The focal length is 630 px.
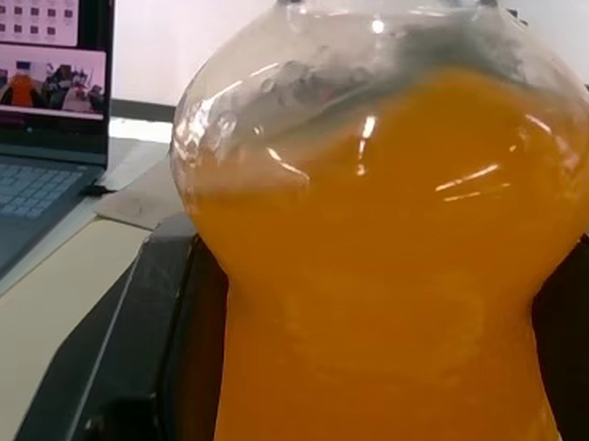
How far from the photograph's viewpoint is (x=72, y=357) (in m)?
0.067

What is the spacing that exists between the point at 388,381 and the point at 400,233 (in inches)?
0.85

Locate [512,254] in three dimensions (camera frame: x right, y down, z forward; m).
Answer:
(0.025, 0.004, 0.072)

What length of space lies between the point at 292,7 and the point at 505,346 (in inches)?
1.96

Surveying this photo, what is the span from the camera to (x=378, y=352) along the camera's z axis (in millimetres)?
78

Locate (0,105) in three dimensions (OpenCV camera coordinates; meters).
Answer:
(-0.337, -0.133, 0.730)

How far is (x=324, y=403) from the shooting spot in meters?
0.083

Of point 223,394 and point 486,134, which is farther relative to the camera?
point 223,394

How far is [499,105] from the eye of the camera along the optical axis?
0.068 meters

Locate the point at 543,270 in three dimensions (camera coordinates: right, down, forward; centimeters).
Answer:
(3.0, 0.6, 7.5)

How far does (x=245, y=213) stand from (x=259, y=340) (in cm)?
1.8

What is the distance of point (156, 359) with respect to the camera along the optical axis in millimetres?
64

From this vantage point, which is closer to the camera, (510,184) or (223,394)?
(510,184)

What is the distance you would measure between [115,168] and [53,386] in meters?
0.659

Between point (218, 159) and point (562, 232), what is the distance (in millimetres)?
41

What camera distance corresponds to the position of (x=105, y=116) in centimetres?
70.6

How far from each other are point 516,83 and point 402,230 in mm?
21

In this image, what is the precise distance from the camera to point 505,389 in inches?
3.27

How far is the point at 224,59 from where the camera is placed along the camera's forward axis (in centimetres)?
8.0

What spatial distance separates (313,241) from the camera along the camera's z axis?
0.072 metres
